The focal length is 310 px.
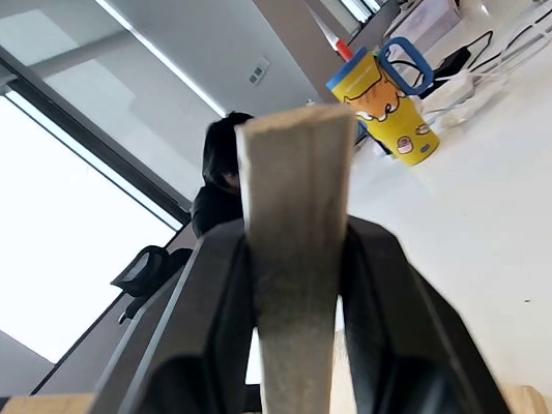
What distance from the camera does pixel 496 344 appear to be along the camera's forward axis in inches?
8.52

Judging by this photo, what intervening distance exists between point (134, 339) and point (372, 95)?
0.511 m

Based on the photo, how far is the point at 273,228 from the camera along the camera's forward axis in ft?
0.241

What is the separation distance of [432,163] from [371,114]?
12.4 cm

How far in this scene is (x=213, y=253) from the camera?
7.2 cm

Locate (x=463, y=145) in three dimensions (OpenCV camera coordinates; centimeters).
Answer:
(27.5, -9.0, 45.4)

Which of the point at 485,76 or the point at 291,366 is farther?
the point at 485,76

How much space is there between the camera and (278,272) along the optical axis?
7.8 centimetres

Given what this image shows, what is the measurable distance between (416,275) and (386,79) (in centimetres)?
50.9

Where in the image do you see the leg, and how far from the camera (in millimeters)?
(295, 209), 72 millimeters

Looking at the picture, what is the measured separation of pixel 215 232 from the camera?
0.080 m

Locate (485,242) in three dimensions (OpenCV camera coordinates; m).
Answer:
(0.199, 0.034, 0.291)

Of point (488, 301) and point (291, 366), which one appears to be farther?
point (488, 301)

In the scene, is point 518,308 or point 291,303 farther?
point 518,308

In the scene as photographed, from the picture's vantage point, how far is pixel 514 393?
17.1 centimetres

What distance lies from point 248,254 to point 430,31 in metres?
1.307

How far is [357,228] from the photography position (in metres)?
0.078

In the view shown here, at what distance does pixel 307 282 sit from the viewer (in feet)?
0.261
